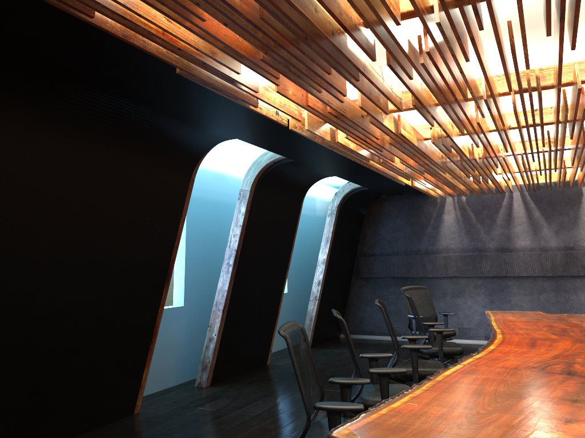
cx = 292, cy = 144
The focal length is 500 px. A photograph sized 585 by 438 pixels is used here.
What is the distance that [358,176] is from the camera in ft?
27.7

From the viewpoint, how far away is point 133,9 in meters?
2.60

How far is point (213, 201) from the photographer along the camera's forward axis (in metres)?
8.34

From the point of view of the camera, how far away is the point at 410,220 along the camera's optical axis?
36.0 ft

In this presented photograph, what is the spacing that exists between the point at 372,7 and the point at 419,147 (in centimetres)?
350

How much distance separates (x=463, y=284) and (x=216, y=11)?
363 inches

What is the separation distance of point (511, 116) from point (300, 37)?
148 inches

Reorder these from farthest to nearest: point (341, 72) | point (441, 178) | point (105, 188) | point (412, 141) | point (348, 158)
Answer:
point (441, 178) > point (348, 158) > point (412, 141) > point (105, 188) > point (341, 72)

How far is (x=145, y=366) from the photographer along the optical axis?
5.73m

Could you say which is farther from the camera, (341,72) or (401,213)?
(401,213)

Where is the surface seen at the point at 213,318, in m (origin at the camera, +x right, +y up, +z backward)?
(-1.10, -2.44, -7.00)

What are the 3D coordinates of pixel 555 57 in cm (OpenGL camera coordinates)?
(192, 64, -367)

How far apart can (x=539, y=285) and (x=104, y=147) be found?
855cm

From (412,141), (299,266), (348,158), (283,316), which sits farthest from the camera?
(299,266)

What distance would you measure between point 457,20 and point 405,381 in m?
3.99

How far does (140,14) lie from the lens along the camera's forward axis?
2643mm

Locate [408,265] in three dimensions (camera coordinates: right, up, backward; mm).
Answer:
(2497, -2614, -10761)

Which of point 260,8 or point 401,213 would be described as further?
point 401,213

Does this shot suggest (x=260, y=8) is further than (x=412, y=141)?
No

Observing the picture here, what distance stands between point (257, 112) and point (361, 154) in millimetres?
2128

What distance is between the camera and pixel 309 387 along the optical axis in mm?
3370

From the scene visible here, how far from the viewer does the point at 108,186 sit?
4881mm

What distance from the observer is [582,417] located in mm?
2599
